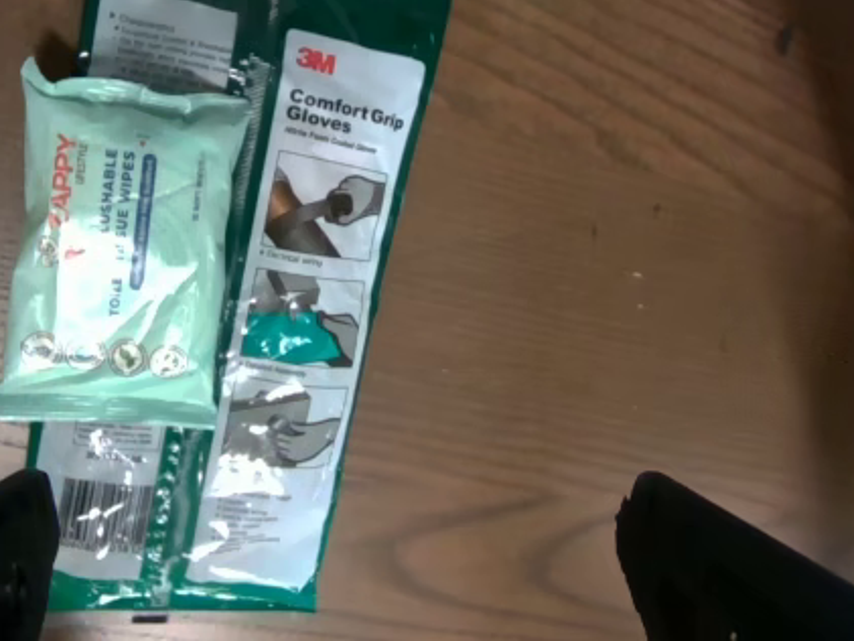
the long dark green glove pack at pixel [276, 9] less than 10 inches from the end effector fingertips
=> Yes
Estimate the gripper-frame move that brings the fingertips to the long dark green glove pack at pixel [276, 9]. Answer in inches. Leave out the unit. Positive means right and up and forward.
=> (-0.9, 2.1, 7.8)
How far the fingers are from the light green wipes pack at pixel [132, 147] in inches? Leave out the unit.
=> 6.5
